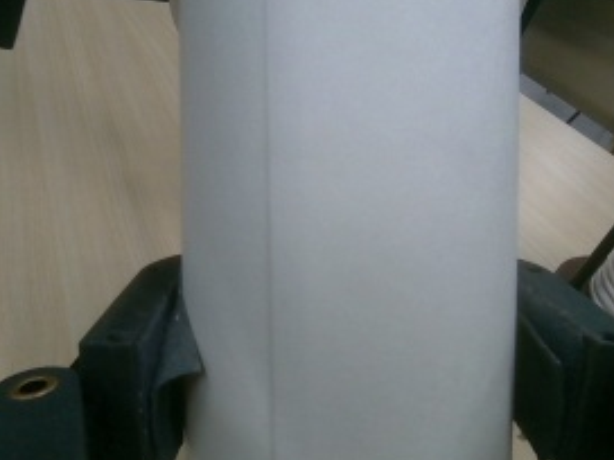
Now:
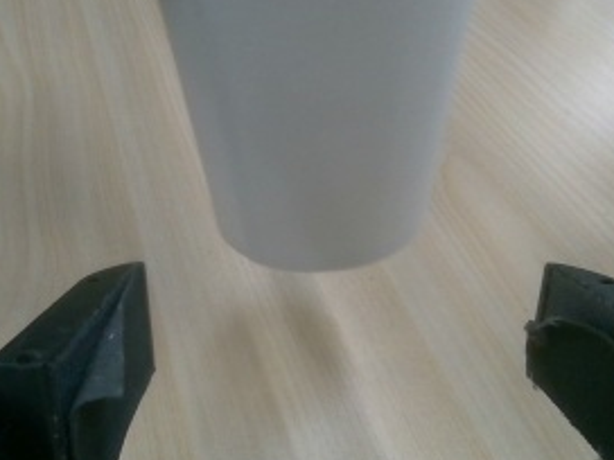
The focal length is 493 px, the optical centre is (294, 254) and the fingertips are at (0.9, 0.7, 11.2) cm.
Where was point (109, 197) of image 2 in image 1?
[41, 282]
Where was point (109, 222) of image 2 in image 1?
[39, 305]
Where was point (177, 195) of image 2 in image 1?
[107, 280]
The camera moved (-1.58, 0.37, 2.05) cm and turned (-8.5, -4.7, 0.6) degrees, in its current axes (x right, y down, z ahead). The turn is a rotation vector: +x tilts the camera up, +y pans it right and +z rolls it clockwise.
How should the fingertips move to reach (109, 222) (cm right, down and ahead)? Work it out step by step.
Same point in image 1: (39, 305)
Lens distortion: small
With the camera's turn undone = (39, 305) rotated by (8.5, 4.7, -0.6) degrees = (89, 233)
Parallax in x = 89 - 109 = -20 px
Pixels from centre = 89 - 294 = -205 px
Depth = (focal length * move right - pixels from centre * move ahead) / parallax = (493 * (-1.58) - (-205) * 2.05) / (-20) = (-778.94 - (-420.25)) / (-20) = -358.69 / (-20) = 17.9 cm
Right of the camera = (x - centre x) * depth / focal length = (109 - 294) * 17.9 / 493 = -6.7 cm
Down from the camera = (y - centre y) * depth / focal length = (222 - 254) * 17.9 / 493 = -1.2 cm
From the fingertips = (right, down, depth) - fingertips = (-6.7, -1.2, 17.9) - (0.9, 0.7, 11.2) = (-7.6, -1.9, 6.7) cm
Between the fingers? no
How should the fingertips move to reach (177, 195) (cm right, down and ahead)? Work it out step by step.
Same point in image 1: (107, 280)
Lens distortion: small
With the camera's turn undone = (107, 280) rotated by (8.5, 4.7, -0.6) degrees = (151, 209)
Parallax in x = 151 - 177 = -26 px
Pixels from centre = 151 - 294 = -143 px
Depth = (focal length * move right - pixels from centre * move ahead) / parallax = (493 * (-1.58) - (-143) * 2.05) / (-26) = (-778.94 - (-293.15)) / (-26) = -485.79 / (-26) = 18.7 cm
Right of the camera = (x - centre x) * depth / focal length = (177 - 294) * 18.7 / 493 = -4.4 cm
Down from the camera = (y - centre y) * depth / focal length = (195 - 254) * 18.7 / 493 = -2.2 cm
From the fingertips = (right, down, depth) - fingertips = (-4.4, -2.2, 18.7) - (0.9, 0.7, 11.2) = (-5.3, -2.9, 7.5) cm
Between the fingers? no
